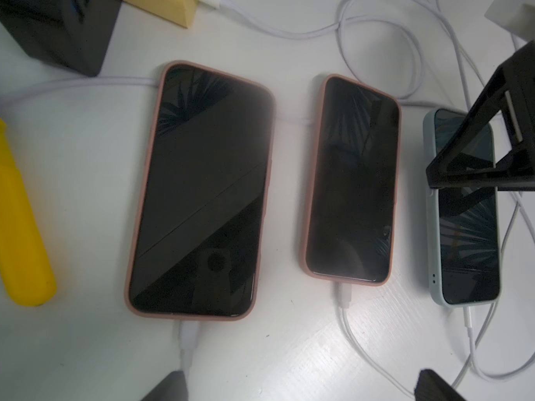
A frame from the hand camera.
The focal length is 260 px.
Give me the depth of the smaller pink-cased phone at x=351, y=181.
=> ~19.9 centimetres.
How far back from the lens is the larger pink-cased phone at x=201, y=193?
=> ~16.1 centimetres.
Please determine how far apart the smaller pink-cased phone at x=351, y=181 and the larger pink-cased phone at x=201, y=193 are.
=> ~10.8 centimetres.
